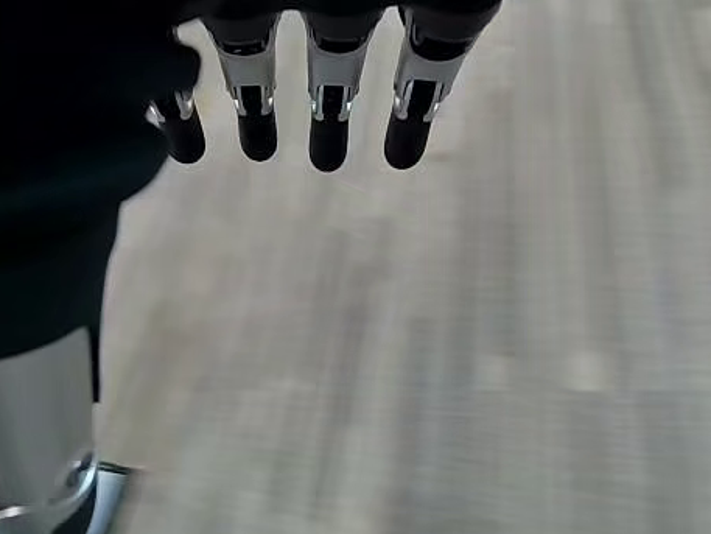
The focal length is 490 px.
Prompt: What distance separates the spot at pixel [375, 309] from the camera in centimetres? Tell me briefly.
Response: About 80.1cm.

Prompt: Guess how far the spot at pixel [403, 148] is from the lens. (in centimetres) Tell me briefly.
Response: 17.5cm from the camera.

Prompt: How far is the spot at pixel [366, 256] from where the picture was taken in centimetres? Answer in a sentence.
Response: The spot at pixel [366, 256] sits about 86.1cm away.

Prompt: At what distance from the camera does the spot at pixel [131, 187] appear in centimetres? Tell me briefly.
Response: Somewhere near 6.4cm.

